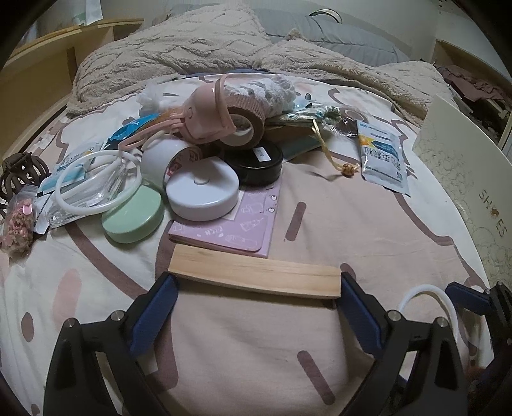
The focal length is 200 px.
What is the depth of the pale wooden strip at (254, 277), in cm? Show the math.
Actual size ≈ 1.8 cm
Opposite edges: (253, 291), (257, 257)
Size in the image = √((257 - 253)² + (291 - 257)²) = 34 px
Distance = focal length · actual size / size in the image = 200 · 1.8 / 34 = 10.6 cm
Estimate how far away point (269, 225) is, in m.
0.128
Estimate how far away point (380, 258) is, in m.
0.117
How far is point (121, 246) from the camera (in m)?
0.109
